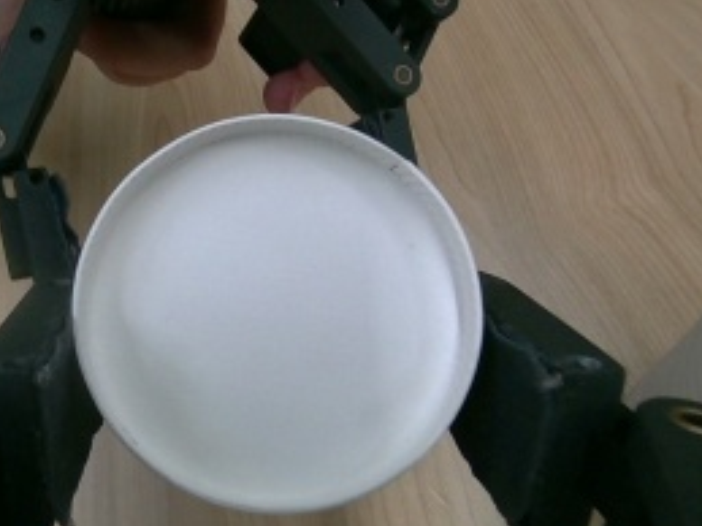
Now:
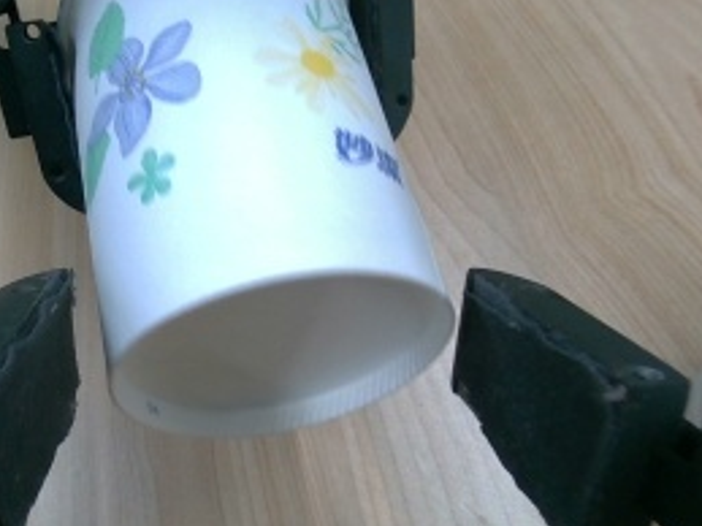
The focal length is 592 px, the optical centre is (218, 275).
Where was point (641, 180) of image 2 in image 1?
[620, 188]
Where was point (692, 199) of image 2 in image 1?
[667, 207]
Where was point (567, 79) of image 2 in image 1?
[560, 86]
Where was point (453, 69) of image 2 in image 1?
[452, 74]
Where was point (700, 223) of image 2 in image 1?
[672, 231]
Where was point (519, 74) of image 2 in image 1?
[514, 80]
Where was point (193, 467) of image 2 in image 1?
hidden
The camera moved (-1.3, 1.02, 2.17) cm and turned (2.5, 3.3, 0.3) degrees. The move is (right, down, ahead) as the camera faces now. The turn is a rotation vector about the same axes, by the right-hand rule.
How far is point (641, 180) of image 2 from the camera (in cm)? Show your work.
In image 1: (620, 188)
Lens distortion: small
Corrected for the turn = (620, 188) rotated by (-2.5, -3.3, -0.3) degrees = (570, 215)
Disparity in x = 570 - 641 = -71 px
Pixels from centre = 570 - 218 = 352 px
Depth = (focal length * move right - pixels from centre * move ahead) / disparity = (592 * (-1.3) - 352 * 2.17) / (-71) = (-769.6 - 763.84) / (-71) = -1533.44 / (-71) = 21.6 cm
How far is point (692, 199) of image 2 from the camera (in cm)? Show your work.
In image 1: (667, 207)
Lens distortion: small
Corrected for the turn = (667, 207) rotated by (-2.5, -3.3, -0.3) degrees = (614, 233)
Disparity in x = 614 - 692 = -78 px
Pixels from centre = 614 - 218 = 396 px
Depth = (focal length * move right - pixels from centre * move ahead) / disparity = (592 * (-1.3) - 396 * 2.17) / (-78) = (-769.6 - 859.32) / (-78) = -1628.92 / (-78) = 20.9 cm
